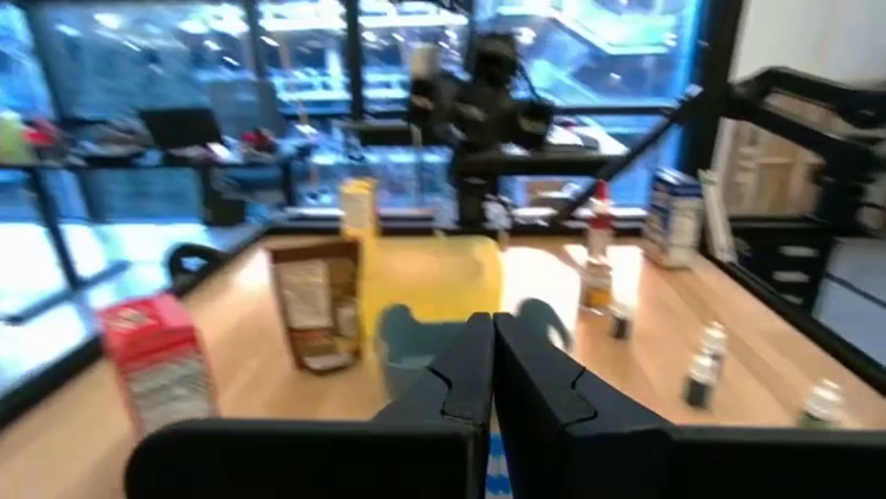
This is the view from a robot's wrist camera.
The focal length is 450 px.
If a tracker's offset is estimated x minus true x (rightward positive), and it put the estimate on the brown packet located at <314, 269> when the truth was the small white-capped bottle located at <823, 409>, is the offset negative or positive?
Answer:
negative
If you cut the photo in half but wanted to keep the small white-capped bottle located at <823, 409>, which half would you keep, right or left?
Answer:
right
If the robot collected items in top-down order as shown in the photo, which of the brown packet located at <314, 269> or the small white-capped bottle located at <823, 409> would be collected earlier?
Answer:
the brown packet
